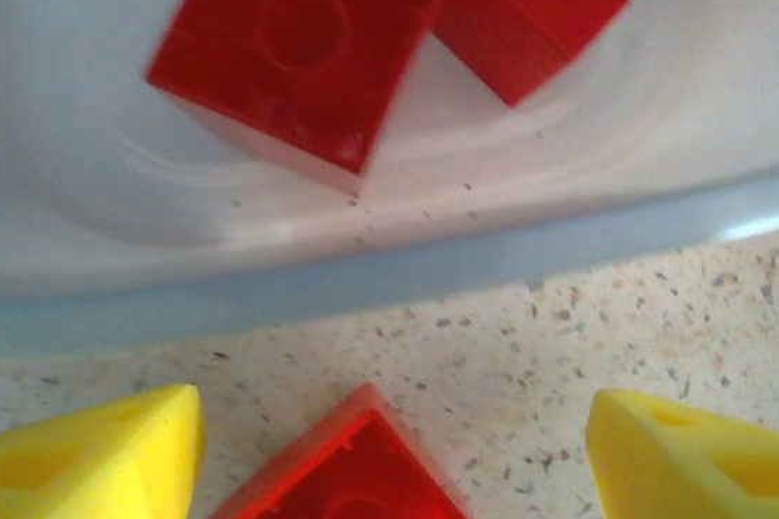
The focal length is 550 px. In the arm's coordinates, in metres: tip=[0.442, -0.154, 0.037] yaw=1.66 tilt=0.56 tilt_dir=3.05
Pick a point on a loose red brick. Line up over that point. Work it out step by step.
Loose red brick: at (345, 498)
Going straight down, the gripper lands at: (394, 416)
Offset right in the image ≈ -0.008 m
Offset up in the image ≈ -0.013 m
Image right, in the arm's axes = (cos(yaw), sin(yaw)) = (cos(1.66), sin(1.66)) = (-0.089, 0.996)
Image up, in the arm's axes = (-sin(yaw), cos(yaw)) = (-0.996, -0.089)
Move = offset right × image right + offset up × image up = -0.008 × (-0.089, 0.996) + (-0.013) × (-0.996, -0.089) = (0.014, -0.007) m
Target = tip + move = (0.442, -0.154) + (0.014, -0.007) = (0.456, -0.161) m
Length of the move = √(0.014² + (-0.007)²) = 0.016 m
Lined up to begin with (within 0.02 m)? 0.016 < 0.02, so yes
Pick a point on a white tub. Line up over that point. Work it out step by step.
White tub: at (360, 281)
Going straight down, the gripper lands at: (394, 416)
Offset right in the image ≈ -0.008 m
Offset up in the image ≈ 0.025 m
Image right, in the arm's axes = (cos(yaw), sin(yaw)) = (cos(1.66), sin(1.66)) = (-0.089, 0.996)
Image up, in the arm's axes = (-sin(yaw), cos(yaw)) = (-0.996, -0.089)
Move = offset right × image right + offset up × image up = -0.008 × (-0.089, 0.996) + 0.025 × (-0.996, -0.089) = (-0.024, -0.010) m
Target = tip + move = (0.442, -0.154) + (-0.024, -0.010) = (0.418, -0.164) m
Length of the move = √((-0.024)² + (-0.010)²) = 0.026 m
Lined up to begin with (within 0.02 m)? 0.026 ≥ 0.02, so no
